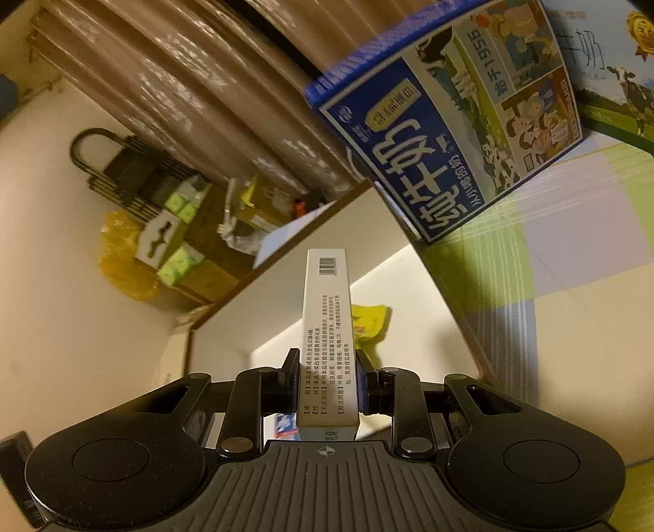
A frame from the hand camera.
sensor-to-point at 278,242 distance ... 0.641 m
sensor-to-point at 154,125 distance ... 1.465 m
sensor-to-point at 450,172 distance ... 0.296 m
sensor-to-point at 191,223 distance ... 1.116 m
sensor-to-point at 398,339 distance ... 0.334 m
